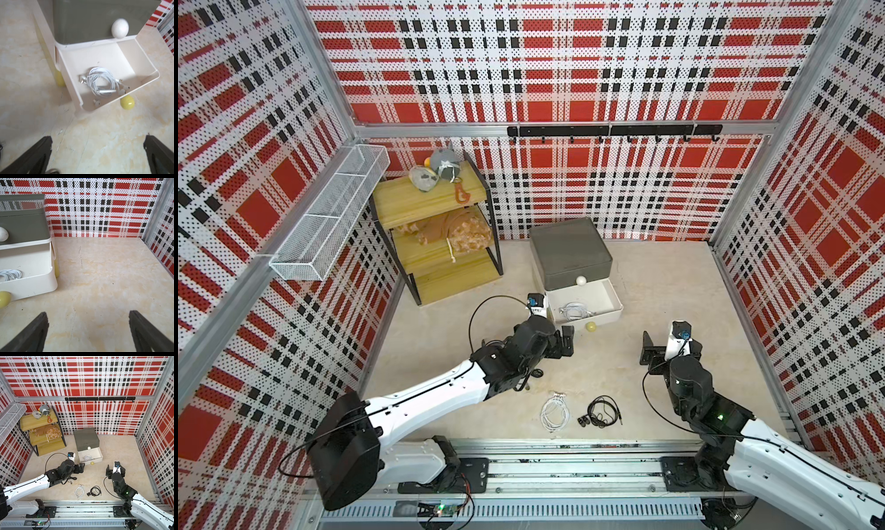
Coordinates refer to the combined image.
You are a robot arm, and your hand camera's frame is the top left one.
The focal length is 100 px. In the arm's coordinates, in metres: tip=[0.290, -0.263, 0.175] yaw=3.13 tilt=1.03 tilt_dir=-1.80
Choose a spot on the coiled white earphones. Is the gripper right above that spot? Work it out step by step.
Coiled white earphones: pixel (99, 80)
Spot straight below the gripper: (73, 144)
Offset right in the picture ≈ 0.034 m
Offset up in the picture ≈ 0.120 m
Picture right, in the arm's axes = (cos(yaw), sin(yaw)) = (cos(3.13), sin(3.13)) = (-1.000, 0.012)
Picture up, in the arm's axes = (-sin(yaw), cos(yaw)) = (-0.012, -1.000)
Move = offset right * picture right + offset up * picture up = 0.034 * (-1.000, 0.012) + 0.120 * (-0.012, -1.000) = (-0.035, -0.120) m
Goal = tip + move = (0.290, -0.263) + (-0.035, -0.120) = (0.255, -0.383) m
Distance to move = sqrt((-0.035)^2 + (-0.120)^2) = 0.125 m
Lined up (within 0.02 m)? 0.125 >= 0.02, so no
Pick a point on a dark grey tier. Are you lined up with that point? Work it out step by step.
Dark grey tier: pixel (92, 15)
Spot straight below the gripper: (73, 144)
Offset right in the picture ≈ -0.018 m, after correcting for the viewing angle (in raw pixels, the point is right of the landing spot)
Offset up in the picture ≈ 0.142 m
Picture right, in the arm's axes = (cos(yaw), sin(yaw)) = (cos(3.13), sin(3.13)) = (-1.000, 0.012)
Picture up, in the arm's axes = (-sin(yaw), cos(yaw)) = (-0.012, -1.000)
Move = offset right * picture right + offset up * picture up = -0.018 * (-1.000, 0.012) + 0.142 * (-0.012, -1.000) = (0.016, -0.142) m
Goal = tip + move = (0.290, -0.263) + (0.016, -0.142) = (0.306, -0.405) m
Distance to move = sqrt(0.016^2 + (-0.142)^2) = 0.143 m
Lined up (within 0.02 m)? 0.143 >= 0.02, so no
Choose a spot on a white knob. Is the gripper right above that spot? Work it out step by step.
White knob: pixel (120, 28)
Spot straight below the gripper: (73, 144)
Offset right in the picture ≈ 0.029 m
Offset up in the picture ≈ 0.149 m
Picture right, in the arm's axes = (cos(yaw), sin(yaw)) = (cos(3.13), sin(3.13)) = (-1.000, 0.012)
Picture up, in the arm's axes = (-sin(yaw), cos(yaw)) = (-0.012, -1.000)
Move = offset right * picture right + offset up * picture up = 0.029 * (-1.000, 0.012) + 0.149 * (-0.012, -1.000) = (-0.031, -0.149) m
Goal = tip + move = (0.290, -0.263) + (-0.031, -0.149) = (0.259, -0.412) m
Distance to move = sqrt((-0.031)^2 + (-0.149)^2) = 0.152 m
Lined up (within 0.02 m)? 0.152 >= 0.02, so no
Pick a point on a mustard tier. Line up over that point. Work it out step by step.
Mustard tier: pixel (60, 79)
Spot straight below the gripper: (73, 144)
Offset right in the picture ≈ -0.053 m
Offset up in the picture ≈ 0.123 m
Picture right, in the arm's axes = (cos(yaw), sin(yaw)) = (cos(3.13), sin(3.13)) = (-1.000, 0.012)
Picture up, in the arm's axes = (-sin(yaw), cos(yaw)) = (-0.012, -1.000)
Move = offset right * picture right + offset up * picture up = -0.053 * (-1.000, 0.012) + 0.123 * (-0.012, -1.000) = (0.052, -0.124) m
Goal = tip + move = (0.290, -0.263) + (0.052, -0.124) = (0.342, -0.387) m
Distance to move = sqrt(0.052^2 + (-0.124)^2) = 0.134 m
Lined up already (within 0.02 m)? 0.134 >= 0.02, so no
